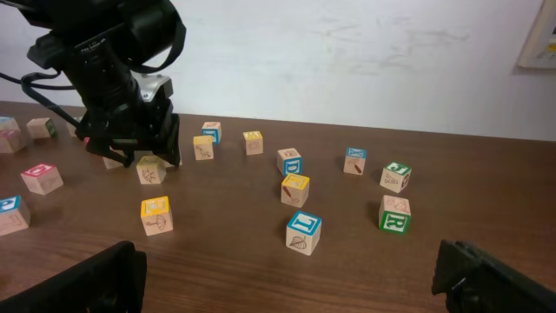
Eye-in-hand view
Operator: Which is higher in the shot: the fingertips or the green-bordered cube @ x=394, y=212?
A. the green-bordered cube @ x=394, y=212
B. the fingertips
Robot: A
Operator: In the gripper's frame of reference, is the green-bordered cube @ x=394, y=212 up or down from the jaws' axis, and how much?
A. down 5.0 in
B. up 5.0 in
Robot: A
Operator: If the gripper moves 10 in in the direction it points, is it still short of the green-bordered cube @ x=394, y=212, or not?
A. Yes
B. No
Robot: B
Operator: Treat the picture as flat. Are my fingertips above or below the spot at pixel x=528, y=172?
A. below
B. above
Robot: A
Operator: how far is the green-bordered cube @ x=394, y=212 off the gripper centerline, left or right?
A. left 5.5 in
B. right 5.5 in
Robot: B
